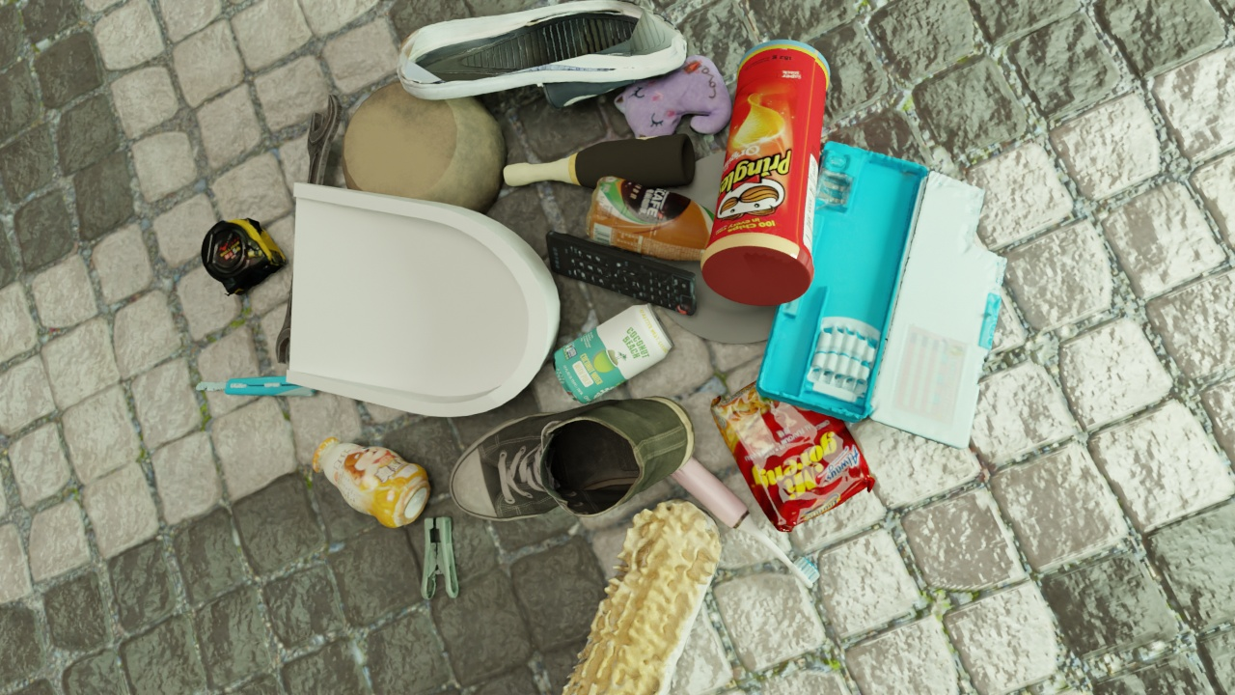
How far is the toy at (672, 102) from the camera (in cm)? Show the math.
Edge pixels: (631, 129), (725, 83)
Real size parallel to the image plane ≈ 9.7 cm
Apparent size = √((725 - 631)² + (129 - 83)²) = 105 px
Focal length ≈ 890 px
Depth = focal length · real size / apparent size = 890 · 9.7 / 105 = 82.2 cm
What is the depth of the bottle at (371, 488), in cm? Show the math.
Edge pixels: (316, 448), (424, 508)
Real size parallel to the image plane ≈ 11.5 cm
Apparent size = √((424 - 316)² + (508 - 448)²) = 124 px
Depth = focal length · real size / apparent size = 890 · 11.5 / 124 = 82.5 cm
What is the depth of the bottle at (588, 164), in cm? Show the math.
Edge pixels: (503, 176), (696, 158)
Real size parallel to the image plane ≈ 18.0 cm
Apparent size = √((696 - 503)² + (176 - 158)²) = 194 px
Depth = focal length · real size / apparent size = 890 · 18.0 / 194 = 82.6 cm
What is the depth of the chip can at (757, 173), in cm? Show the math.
Edge pixels: (775, 40), (754, 305)
Real size parallel to the image plane ≈ 21.8 cm
Apparent size = √((775 - 754)² + (305 - 40)²) = 266 px
Depth = focal length · real size / apparent size = 890 · 21.8 / 266 = 72.9 cm
